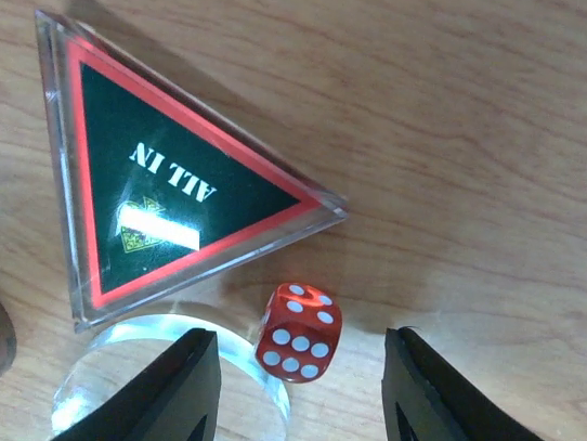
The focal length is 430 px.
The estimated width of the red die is 0.6 inches.
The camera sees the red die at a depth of 3.4 inches.
